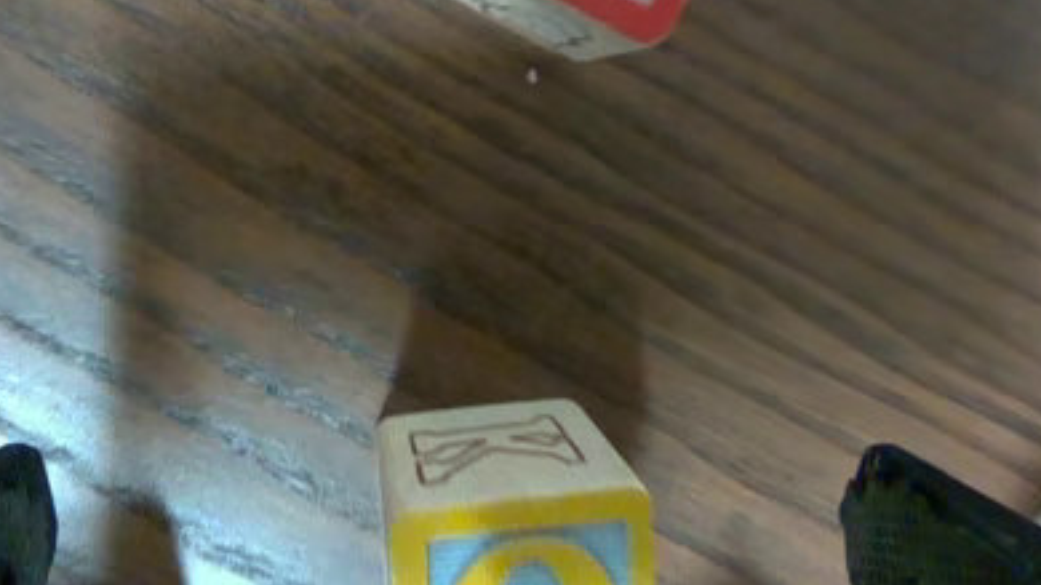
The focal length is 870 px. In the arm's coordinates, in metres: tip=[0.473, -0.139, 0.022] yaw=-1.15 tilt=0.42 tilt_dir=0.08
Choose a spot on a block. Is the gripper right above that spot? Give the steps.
Block: pixel (516, 498)
Spot straight below the gripper: (432, 501)
Gap right in the image ~ 0.009 m
Gap up in the image ~ 0.000 m
Image right, in the arm's axes = (cos(yaw), sin(yaw)) = (cos(-1.15), sin(-1.15)) = (0.408, -0.913)
Image up, in the arm's axes = (-sin(yaw), cos(yaw)) = (0.913, 0.408)
Move = gap right * image right + gap up * image up = 0.009 * (0.408, -0.913) + 0.000 * (0.913, 0.408) = (0.004, -0.008) m
New position = tip + move = (0.473, -0.139) + (0.004, -0.008) = (0.477, -0.147) m
Length of the move = sqrt(0.004**2 + (-0.008)**2) = 0.009 m
Lined up (within 0.02 m)? 0.009 < 0.02, so yes
